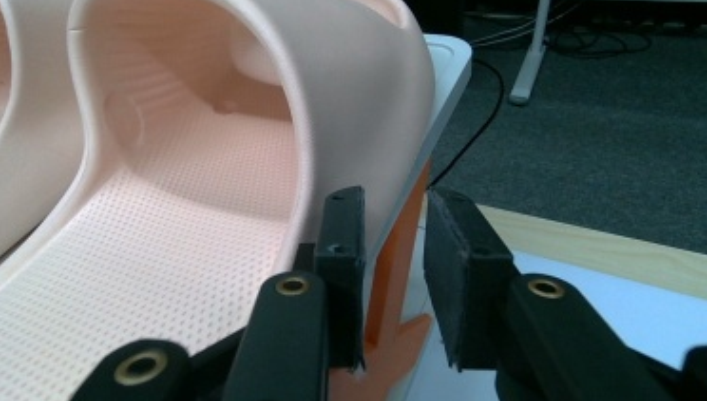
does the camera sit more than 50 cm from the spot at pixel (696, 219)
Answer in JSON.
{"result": true}

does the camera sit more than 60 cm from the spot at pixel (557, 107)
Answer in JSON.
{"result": true}

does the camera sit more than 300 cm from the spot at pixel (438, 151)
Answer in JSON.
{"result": false}

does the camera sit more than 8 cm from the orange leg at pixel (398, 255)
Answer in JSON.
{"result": true}

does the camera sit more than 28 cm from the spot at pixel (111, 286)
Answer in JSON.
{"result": false}

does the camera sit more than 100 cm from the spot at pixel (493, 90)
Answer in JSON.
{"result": true}

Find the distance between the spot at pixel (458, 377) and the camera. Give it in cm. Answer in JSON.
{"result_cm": 27}

